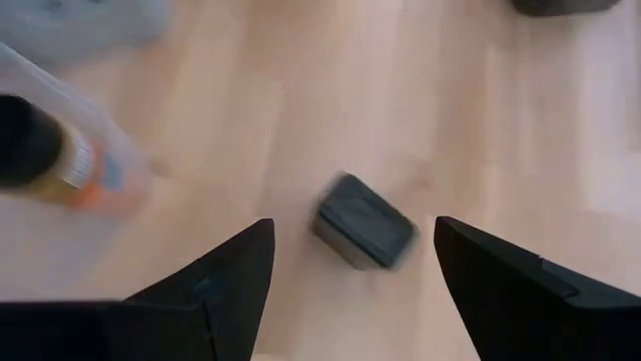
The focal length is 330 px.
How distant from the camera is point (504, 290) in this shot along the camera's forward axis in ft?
0.23

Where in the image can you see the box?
[366, 221]

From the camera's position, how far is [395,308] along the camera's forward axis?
0.25m

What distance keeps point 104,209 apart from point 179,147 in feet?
0.25

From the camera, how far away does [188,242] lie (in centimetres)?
25.2

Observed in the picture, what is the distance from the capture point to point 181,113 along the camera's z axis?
281 millimetres

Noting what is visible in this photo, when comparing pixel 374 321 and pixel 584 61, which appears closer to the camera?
pixel 374 321

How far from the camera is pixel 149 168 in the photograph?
0.859ft

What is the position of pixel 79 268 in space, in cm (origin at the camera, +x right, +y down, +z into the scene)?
(-17.9, 6.6, 24.1)

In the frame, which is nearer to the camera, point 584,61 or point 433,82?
point 433,82

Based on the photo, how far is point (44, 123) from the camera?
0.16 m

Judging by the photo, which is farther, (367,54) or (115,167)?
(367,54)

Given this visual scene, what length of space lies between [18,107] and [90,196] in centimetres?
6.3

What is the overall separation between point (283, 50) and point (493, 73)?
0.676 feet

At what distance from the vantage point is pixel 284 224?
10.32 inches

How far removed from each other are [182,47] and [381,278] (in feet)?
0.88

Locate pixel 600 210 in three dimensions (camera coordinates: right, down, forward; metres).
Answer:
(0.251, 0.027, 0.287)

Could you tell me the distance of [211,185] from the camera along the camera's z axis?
266mm
